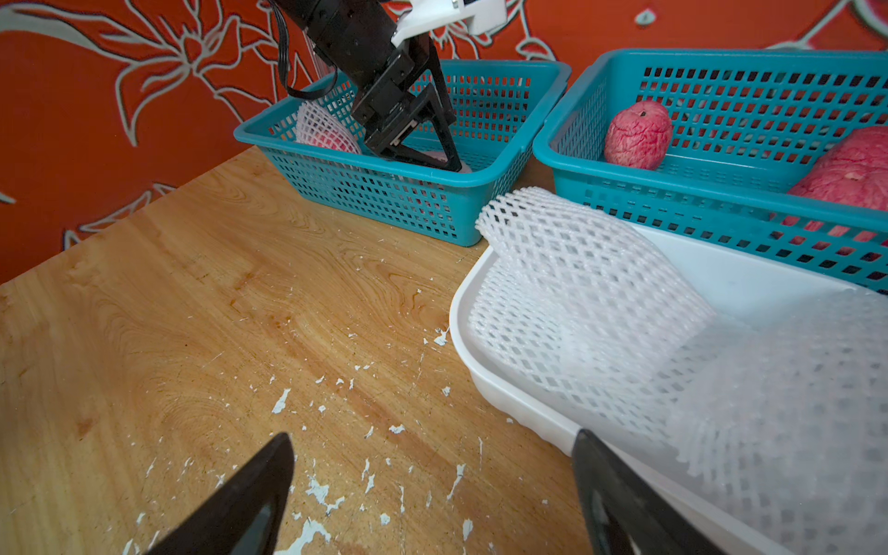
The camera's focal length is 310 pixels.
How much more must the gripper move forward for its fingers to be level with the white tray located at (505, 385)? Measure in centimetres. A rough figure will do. About 7 cm along the axis.
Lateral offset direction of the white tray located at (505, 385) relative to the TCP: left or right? I'd say right.
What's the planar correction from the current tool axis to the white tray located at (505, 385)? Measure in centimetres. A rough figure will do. Shift 4 cm right and 4 cm down.
